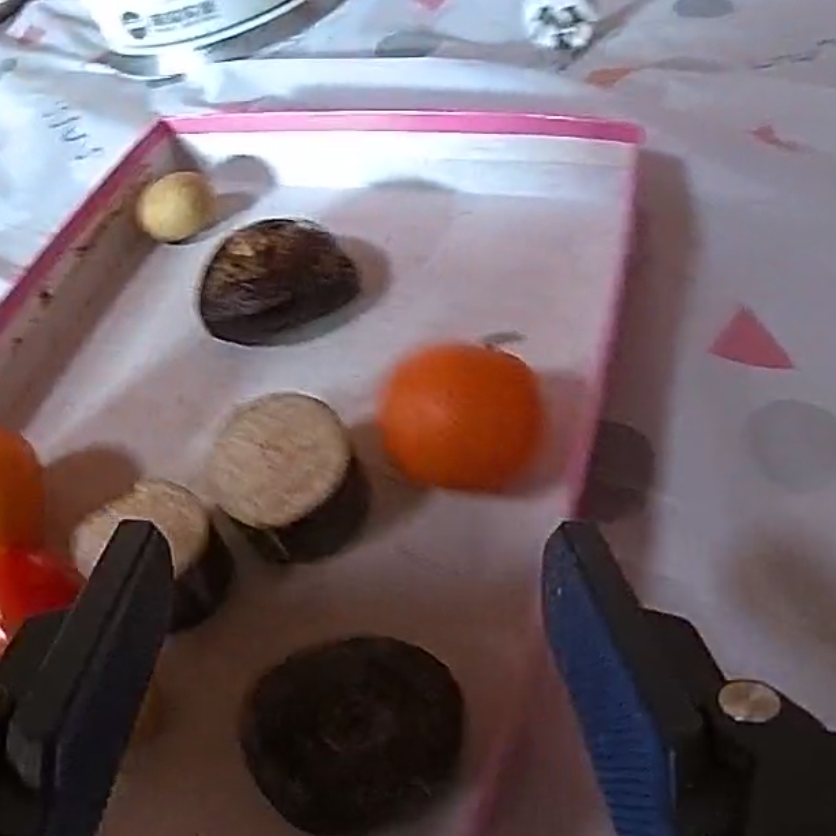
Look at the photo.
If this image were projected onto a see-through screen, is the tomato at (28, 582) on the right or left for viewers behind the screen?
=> right
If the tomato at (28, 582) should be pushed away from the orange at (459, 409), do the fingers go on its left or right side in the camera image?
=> right
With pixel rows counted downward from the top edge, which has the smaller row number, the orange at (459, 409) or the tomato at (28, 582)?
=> the orange
